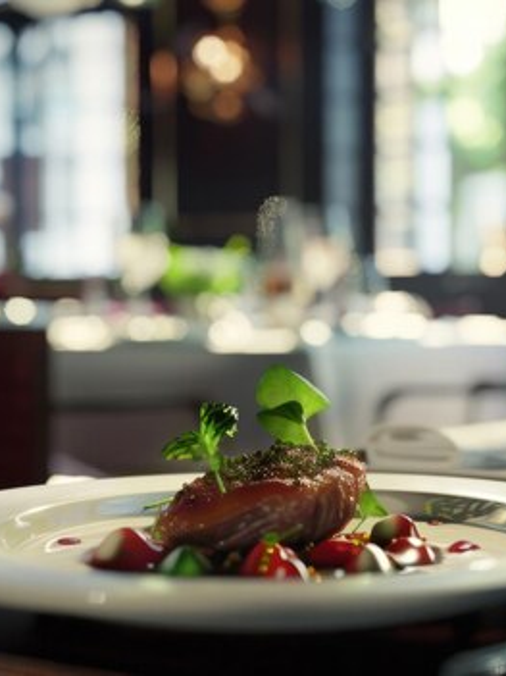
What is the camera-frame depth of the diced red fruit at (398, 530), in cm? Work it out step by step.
Opposite edges: (369, 537), (416, 525)
Real size across the view ≈ 2.6 cm
Size in pixels = sqrt((416 - 369)^2 + (537 - 525)^2) = 49 px
Focal length ≈ 1420 px
Depth = focal length * real size / size in pixels = 1420 * 2.6 / 49 = 75.3 cm
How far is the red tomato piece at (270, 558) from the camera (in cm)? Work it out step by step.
Opposite edges: (240, 567), (309, 572)
Real size across the view ≈ 3.1 cm
Size in pixels = sqrt((309 - 240)^2 + (572 - 567)^2) = 69 px
Depth = focal length * real size / size in pixels = 1420 * 3.1 / 69 = 63.8 cm
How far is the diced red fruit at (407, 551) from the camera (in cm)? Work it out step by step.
Opposite edges: (387, 554), (435, 550)
Real size across the view ≈ 2.5 cm
Size in pixels = sqrt((435 - 387)^2 + (554 - 550)^2) = 48 px
Depth = focal length * real size / size in pixels = 1420 * 2.5 / 48 = 74.0 cm
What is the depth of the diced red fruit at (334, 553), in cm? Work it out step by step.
Opposite edges: (305, 553), (360, 553)
Real size across the view ≈ 2.7 cm
Size in pixels = 360 - 305 = 55 px
Depth = focal length * real size / size in pixels = 1420 * 2.7 / 55 = 69.7 cm
